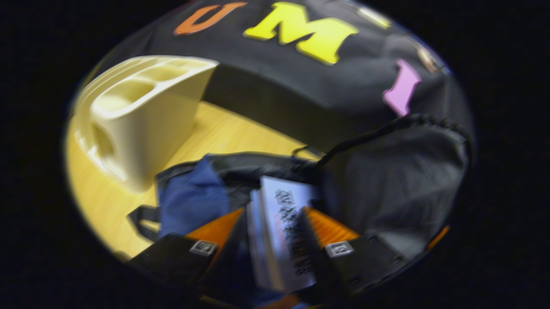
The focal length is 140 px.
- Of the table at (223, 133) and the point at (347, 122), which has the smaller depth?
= table at (223, 133)
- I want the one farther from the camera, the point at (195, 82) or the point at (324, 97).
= point at (324, 97)
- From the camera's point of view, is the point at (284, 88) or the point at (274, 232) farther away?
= point at (284, 88)
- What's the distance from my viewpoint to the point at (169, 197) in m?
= 0.117
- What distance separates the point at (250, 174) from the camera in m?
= 0.187
